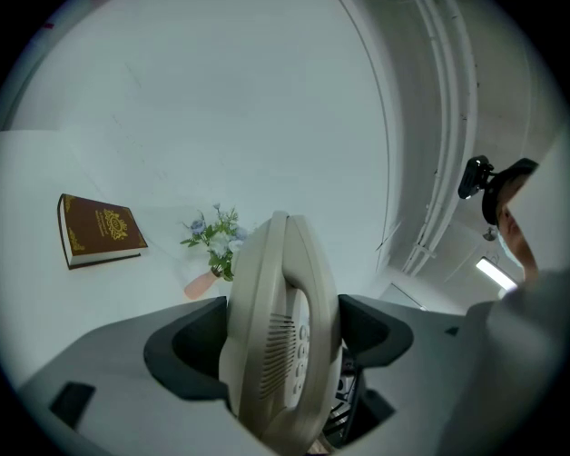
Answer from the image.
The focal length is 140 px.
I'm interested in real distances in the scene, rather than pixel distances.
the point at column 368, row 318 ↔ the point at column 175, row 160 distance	51.9cm
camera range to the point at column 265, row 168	47.1cm
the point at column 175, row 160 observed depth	31.8cm
